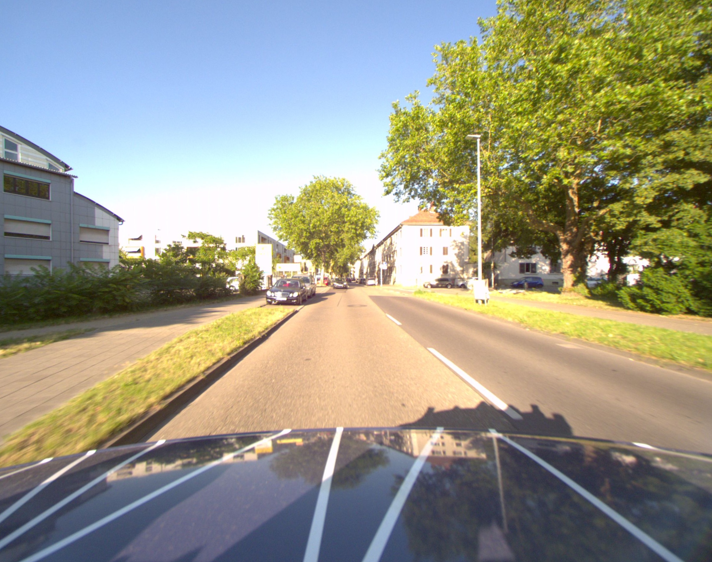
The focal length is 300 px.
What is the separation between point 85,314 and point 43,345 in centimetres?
423

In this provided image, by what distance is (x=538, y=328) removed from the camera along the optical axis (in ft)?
30.1

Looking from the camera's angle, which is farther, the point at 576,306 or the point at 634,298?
the point at 576,306

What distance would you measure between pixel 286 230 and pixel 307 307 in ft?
88.7

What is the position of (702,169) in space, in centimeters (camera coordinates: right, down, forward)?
(1374, -445, 1260)

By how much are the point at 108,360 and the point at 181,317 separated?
5643 millimetres

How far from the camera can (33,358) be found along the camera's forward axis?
17.5 ft

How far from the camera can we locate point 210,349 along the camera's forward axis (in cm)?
620

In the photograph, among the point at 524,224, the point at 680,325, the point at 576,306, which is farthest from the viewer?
the point at 524,224

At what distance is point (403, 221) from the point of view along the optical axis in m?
46.5

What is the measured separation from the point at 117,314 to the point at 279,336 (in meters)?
7.12

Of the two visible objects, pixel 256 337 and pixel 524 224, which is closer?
pixel 256 337

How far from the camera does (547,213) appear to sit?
949 inches

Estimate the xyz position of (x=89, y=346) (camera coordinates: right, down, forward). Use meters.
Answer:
(-5.97, 1.46, 6.30)

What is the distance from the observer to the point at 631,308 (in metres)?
12.8

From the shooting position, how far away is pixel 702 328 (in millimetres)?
9886

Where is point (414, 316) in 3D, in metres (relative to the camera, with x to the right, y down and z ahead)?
(2.31, 1.41, 12.15)

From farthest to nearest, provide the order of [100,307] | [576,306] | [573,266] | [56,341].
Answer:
1. [573,266]
2. [576,306]
3. [100,307]
4. [56,341]

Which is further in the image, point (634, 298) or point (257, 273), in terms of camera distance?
point (257, 273)

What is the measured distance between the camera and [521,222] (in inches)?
856

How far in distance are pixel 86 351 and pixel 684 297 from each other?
58.6 ft

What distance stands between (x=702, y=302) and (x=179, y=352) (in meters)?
16.6

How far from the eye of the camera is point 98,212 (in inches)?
1055
